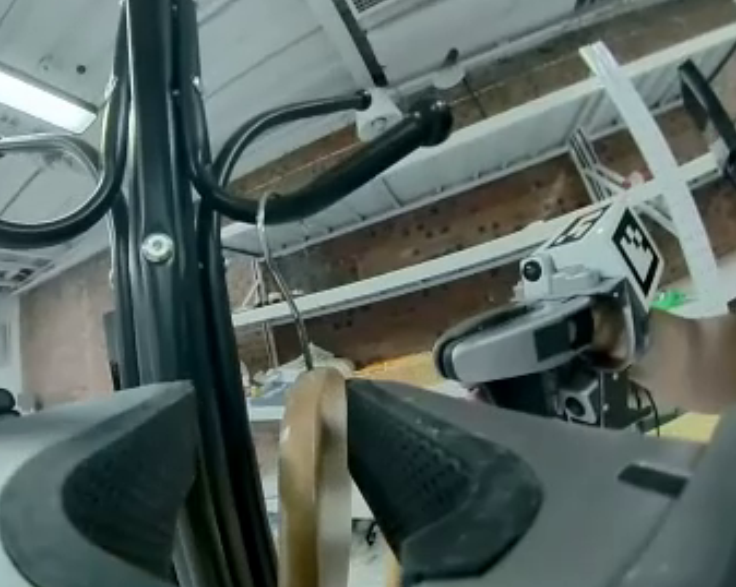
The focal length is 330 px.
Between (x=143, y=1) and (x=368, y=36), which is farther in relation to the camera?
(x=368, y=36)

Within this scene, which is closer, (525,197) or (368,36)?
(368,36)

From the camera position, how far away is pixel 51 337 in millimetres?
2850

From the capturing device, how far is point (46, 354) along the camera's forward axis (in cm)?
287.4

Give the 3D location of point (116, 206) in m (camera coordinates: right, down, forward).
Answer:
(-0.108, -0.035, 0.112)

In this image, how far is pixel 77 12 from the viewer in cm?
76.0

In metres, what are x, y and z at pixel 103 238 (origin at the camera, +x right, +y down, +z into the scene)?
(-2.662, -0.472, 2.620)

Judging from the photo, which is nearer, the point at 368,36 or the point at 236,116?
the point at 368,36

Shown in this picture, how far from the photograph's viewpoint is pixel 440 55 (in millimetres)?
1602

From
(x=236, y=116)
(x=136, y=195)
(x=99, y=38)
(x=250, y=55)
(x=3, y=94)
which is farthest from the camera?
(x=236, y=116)

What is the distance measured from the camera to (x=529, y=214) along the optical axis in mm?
1701

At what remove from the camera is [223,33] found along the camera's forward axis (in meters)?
1.287

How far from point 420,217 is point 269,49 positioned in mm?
1316

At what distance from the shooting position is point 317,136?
2096 millimetres

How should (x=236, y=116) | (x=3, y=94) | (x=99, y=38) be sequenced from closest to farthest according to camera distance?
(x=3, y=94) → (x=99, y=38) → (x=236, y=116)

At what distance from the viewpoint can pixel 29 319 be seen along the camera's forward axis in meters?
3.054

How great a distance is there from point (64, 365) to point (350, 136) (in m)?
3.883

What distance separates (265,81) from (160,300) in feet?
7.217

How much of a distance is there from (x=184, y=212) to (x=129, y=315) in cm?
4.9

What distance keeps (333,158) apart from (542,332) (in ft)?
6.884

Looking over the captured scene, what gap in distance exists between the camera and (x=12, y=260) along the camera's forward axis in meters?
2.548

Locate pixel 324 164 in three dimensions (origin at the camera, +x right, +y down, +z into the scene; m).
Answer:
(-0.265, -0.853, 2.075)

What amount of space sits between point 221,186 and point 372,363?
1.825 metres
